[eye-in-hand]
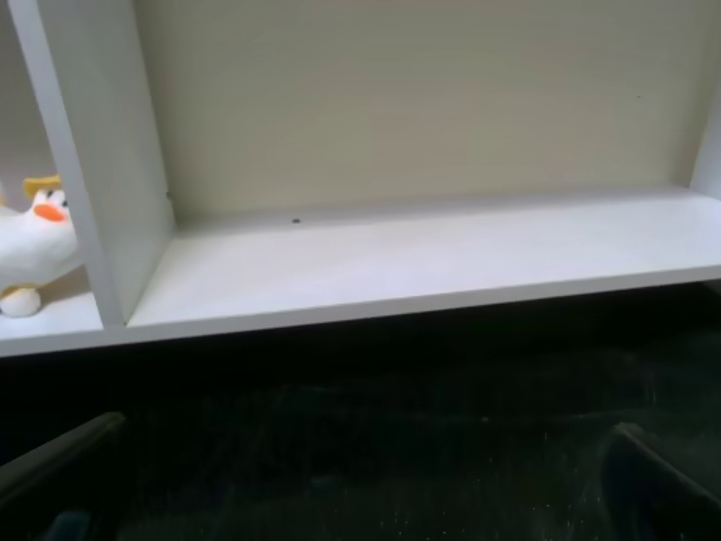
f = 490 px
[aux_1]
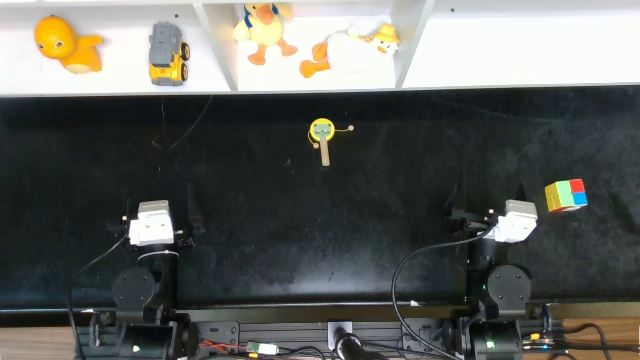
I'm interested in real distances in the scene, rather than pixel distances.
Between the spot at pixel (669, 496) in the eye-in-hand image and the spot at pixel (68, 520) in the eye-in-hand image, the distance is 9.5 cm.
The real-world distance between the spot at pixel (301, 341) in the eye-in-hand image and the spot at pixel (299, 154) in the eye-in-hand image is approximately 17.2 cm.
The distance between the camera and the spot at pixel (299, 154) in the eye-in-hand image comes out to 45.7 cm.
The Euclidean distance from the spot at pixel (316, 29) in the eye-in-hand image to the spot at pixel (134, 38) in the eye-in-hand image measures 14.2 cm.
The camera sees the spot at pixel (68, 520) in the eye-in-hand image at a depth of 7.8 cm.
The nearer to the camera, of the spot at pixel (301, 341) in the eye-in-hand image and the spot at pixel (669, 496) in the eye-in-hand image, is the spot at pixel (669, 496) in the eye-in-hand image.
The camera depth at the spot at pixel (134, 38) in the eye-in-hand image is 37.5 cm.
